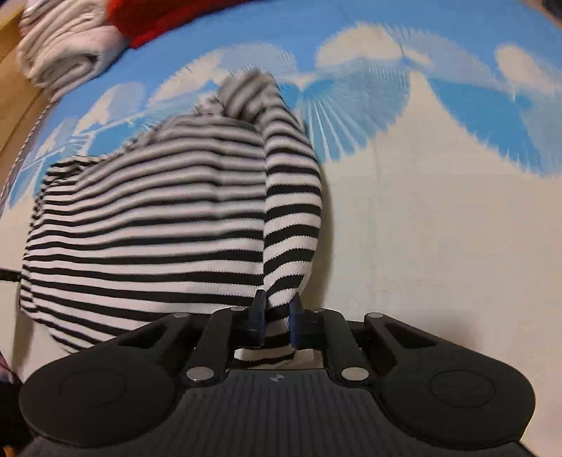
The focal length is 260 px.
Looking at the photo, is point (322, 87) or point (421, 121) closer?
point (421, 121)

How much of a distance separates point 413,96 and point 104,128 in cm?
53.5

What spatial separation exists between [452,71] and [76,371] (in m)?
0.427

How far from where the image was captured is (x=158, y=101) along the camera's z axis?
38.0cm

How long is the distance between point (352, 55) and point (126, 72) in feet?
1.911

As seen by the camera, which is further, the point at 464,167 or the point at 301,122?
the point at 301,122

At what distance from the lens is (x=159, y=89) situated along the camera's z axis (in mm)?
400

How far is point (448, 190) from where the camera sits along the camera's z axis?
0.192 meters

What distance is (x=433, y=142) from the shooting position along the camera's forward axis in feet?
0.696

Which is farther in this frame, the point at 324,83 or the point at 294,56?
the point at 294,56

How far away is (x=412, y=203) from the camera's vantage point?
19.8 centimetres

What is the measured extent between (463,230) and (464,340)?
8.8 cm

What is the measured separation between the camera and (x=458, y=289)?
6.41 inches

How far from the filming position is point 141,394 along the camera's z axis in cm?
4.7

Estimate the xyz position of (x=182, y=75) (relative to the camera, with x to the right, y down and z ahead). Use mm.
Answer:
(-177, -297, 397)

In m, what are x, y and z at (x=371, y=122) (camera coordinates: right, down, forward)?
(0.096, -0.116, 0.239)

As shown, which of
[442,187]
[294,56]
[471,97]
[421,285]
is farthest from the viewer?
[294,56]

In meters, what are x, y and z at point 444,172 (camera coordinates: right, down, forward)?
(0.151, -0.057, 0.199)

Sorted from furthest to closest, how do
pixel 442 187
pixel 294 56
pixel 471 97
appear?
1. pixel 294 56
2. pixel 471 97
3. pixel 442 187

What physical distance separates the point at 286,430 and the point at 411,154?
241 mm

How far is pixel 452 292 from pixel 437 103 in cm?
20.7

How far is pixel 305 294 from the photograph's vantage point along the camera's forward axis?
0.195 m

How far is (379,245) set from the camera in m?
0.194
